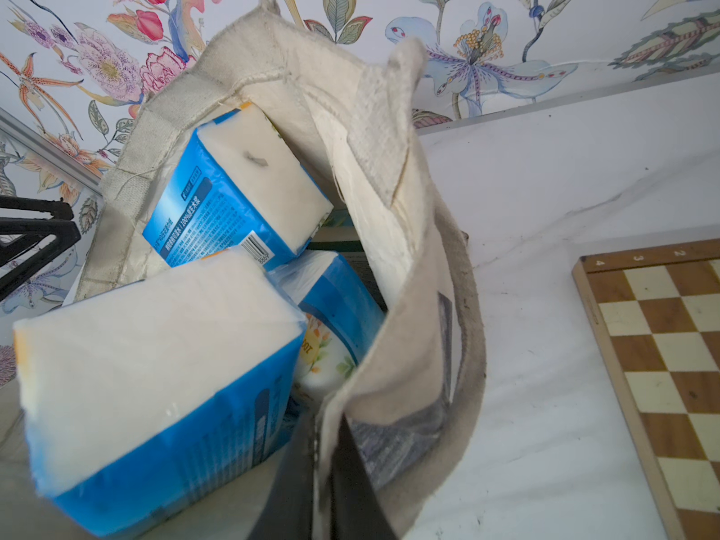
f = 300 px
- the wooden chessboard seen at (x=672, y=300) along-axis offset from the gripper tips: 13.7 centimetres
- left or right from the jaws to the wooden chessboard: Right
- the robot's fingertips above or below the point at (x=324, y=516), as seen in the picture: Above
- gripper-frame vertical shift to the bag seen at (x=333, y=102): 8.6 centimetres up
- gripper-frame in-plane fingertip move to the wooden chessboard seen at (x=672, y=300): 27.4 centimetres to the right, 4.5 centimetres down
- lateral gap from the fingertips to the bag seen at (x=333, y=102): 0.5 centimetres to the right
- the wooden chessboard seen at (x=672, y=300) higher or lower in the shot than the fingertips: Higher
